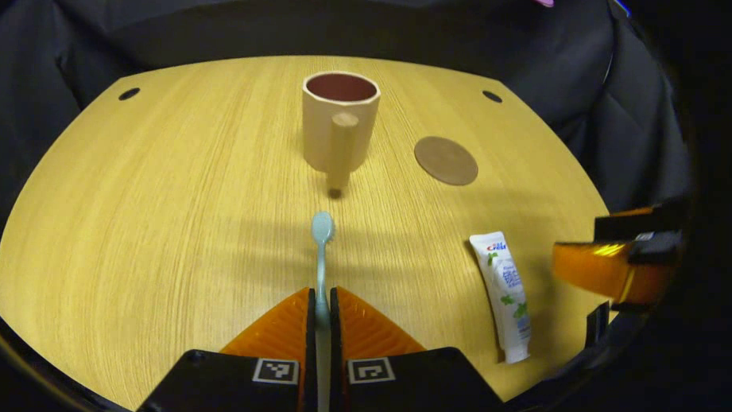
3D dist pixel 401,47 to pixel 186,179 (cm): 51.4
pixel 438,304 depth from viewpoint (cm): 19.9
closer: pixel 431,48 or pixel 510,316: pixel 510,316
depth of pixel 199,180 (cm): 22.2
